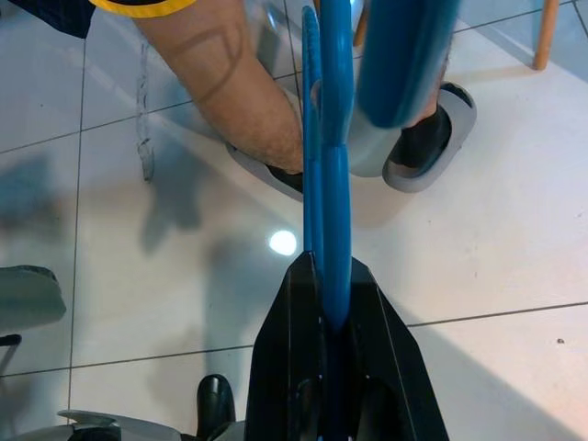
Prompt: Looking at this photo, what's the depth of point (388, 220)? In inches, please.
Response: It's 27.6 in away.

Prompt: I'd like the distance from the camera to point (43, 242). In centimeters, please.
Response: 88.5 cm.

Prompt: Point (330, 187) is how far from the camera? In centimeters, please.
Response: It's about 7.2 cm away.

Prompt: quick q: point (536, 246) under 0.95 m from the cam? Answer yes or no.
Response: yes

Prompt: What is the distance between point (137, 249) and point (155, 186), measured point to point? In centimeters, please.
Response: 14.6 cm or so.

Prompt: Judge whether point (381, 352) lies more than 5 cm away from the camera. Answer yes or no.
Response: yes

